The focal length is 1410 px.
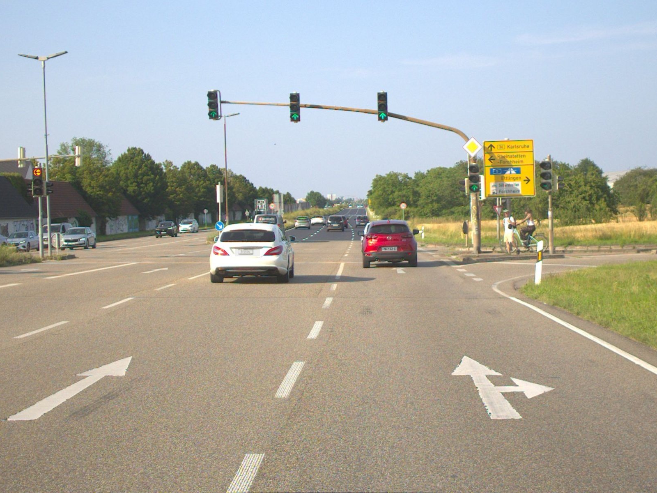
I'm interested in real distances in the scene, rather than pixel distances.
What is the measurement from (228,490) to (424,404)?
3.87m

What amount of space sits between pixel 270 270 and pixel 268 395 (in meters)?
20.1

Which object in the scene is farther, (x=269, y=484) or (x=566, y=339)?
(x=566, y=339)

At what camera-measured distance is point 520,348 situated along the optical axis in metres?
16.1

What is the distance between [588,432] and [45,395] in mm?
4779

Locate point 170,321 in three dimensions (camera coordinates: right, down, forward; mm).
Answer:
(-2292, 1081, 20425)

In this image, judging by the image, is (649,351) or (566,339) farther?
(566,339)

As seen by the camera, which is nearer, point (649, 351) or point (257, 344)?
point (649, 351)

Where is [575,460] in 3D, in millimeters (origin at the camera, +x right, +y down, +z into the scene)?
(1536, 1323, 8757)

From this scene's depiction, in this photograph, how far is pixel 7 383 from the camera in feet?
42.1

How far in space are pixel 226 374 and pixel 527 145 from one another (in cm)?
4349

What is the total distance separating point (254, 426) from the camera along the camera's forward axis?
10218 mm

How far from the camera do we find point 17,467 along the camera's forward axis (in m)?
8.55

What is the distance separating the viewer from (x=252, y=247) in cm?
3222

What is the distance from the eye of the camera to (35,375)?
1354cm

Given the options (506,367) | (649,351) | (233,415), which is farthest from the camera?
(649,351)

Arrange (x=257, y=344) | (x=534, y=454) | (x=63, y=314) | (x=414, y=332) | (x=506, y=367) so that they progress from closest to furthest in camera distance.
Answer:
(x=534, y=454)
(x=506, y=367)
(x=257, y=344)
(x=414, y=332)
(x=63, y=314)

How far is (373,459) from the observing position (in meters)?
8.86

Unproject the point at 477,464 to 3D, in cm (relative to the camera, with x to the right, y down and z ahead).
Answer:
(91, 132, 862)

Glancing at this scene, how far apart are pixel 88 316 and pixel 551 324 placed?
703cm

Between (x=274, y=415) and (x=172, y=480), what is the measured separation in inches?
103

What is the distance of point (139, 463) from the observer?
28.7ft

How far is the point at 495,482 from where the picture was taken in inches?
321
